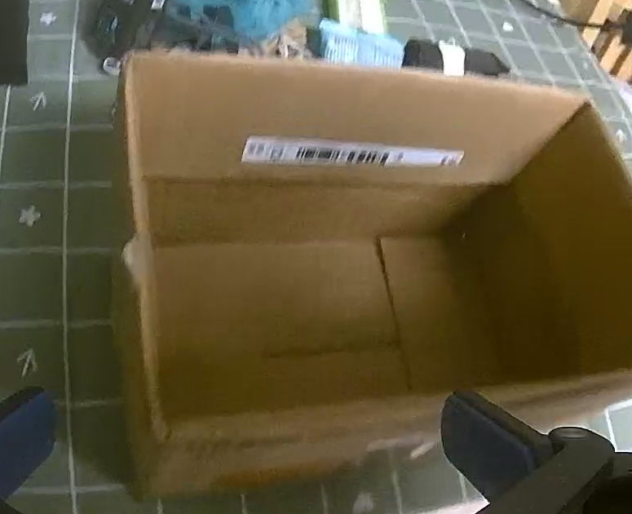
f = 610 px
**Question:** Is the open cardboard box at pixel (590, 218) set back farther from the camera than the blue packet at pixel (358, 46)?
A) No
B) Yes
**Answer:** A

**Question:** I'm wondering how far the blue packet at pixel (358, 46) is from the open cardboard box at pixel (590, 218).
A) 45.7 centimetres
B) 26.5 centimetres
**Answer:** B

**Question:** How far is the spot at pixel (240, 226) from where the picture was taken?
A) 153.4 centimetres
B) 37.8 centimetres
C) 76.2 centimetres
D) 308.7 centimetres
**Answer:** B

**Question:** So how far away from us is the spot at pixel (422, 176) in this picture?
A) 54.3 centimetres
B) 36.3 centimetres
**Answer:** B

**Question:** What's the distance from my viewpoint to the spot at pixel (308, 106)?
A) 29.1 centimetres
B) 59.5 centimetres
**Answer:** A

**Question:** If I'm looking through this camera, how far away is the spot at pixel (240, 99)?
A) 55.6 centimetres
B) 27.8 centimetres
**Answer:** B

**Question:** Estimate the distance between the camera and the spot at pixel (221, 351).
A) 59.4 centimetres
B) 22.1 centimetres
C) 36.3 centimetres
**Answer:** C

